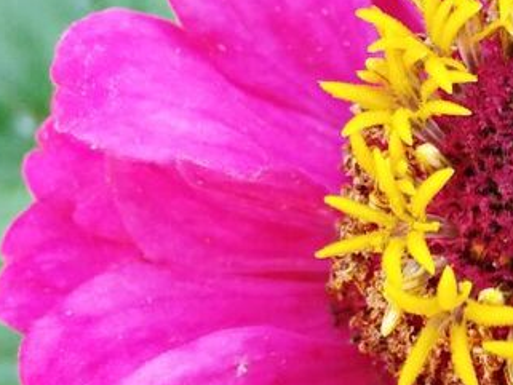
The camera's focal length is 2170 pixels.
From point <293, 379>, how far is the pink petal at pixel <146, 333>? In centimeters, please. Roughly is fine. 1 centimetre
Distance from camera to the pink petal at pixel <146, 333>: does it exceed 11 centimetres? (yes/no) yes
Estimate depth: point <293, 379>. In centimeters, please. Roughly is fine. 15 centimetres
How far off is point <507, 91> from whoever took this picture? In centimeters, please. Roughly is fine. 16 centimetres
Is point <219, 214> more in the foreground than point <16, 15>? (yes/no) yes
